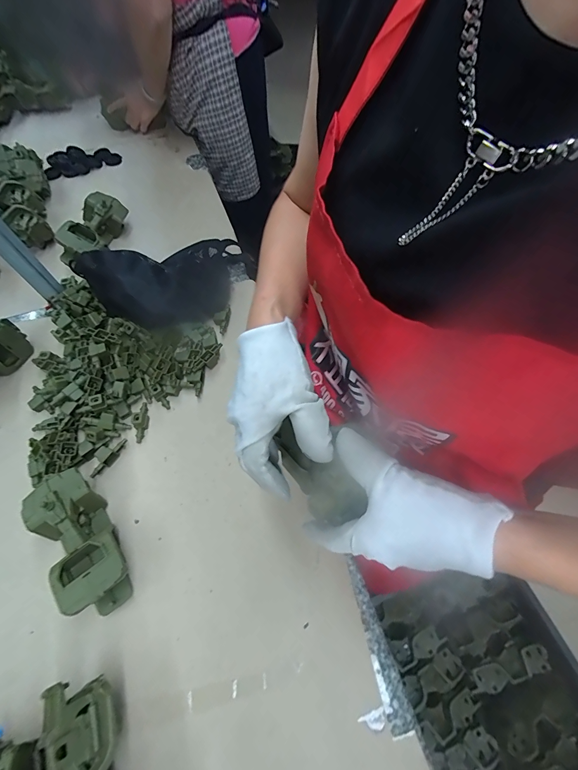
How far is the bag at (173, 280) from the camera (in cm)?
62.7
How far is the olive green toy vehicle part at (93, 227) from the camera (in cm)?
70.3
